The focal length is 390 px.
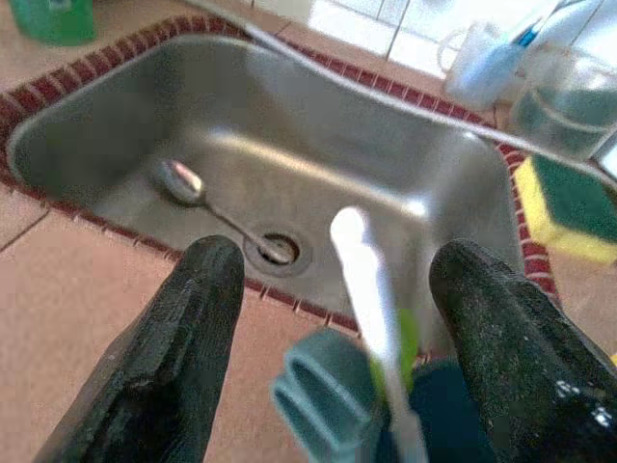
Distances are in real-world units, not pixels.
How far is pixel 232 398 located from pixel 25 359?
9.0 cm

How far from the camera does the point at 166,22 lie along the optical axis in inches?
15.88

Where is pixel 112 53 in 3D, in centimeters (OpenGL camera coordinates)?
(-17.6, 15.6, -34.2)

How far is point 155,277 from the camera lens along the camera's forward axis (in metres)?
0.206

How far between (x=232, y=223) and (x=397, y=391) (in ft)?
1.239

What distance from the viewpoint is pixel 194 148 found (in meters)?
0.487

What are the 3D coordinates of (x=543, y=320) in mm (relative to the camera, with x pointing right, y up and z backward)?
(40, -16, -66)

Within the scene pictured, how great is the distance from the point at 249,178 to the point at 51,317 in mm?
344

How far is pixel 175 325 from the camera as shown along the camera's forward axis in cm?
6.5

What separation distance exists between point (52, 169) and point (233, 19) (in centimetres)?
25.9

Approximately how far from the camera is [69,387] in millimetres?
162

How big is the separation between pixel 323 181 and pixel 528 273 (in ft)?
0.939

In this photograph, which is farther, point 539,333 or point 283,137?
point 283,137

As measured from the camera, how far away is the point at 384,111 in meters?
0.444

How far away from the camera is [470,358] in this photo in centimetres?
8.1

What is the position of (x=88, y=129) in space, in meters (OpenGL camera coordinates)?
(-0.190, 0.084, -0.329)

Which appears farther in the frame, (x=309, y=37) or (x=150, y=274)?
(x=309, y=37)

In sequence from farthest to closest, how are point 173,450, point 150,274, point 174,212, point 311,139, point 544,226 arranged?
point 311,139
point 174,212
point 544,226
point 150,274
point 173,450

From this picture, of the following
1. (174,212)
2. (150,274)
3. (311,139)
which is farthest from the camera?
(311,139)

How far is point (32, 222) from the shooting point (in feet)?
0.686

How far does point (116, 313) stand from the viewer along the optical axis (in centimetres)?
18.7

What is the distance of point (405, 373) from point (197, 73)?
44.0 cm

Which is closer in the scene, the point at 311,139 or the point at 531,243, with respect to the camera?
the point at 531,243
